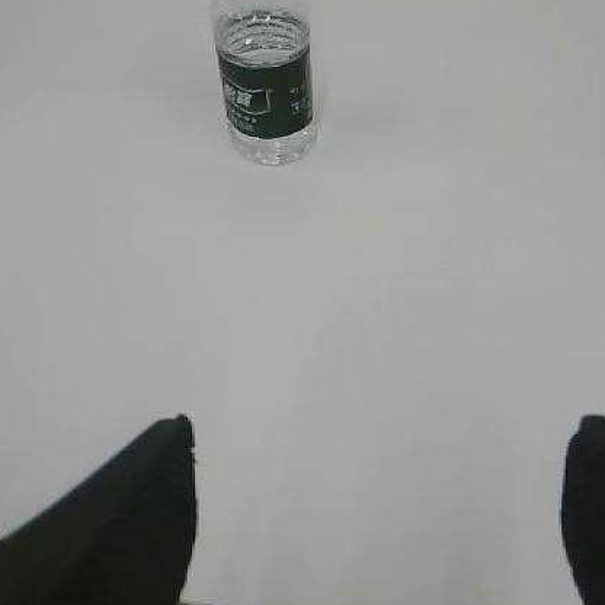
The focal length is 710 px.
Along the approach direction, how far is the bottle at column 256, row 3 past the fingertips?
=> ~0.343 m
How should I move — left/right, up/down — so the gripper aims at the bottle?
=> left: 0.062 m, then up: 0.053 m
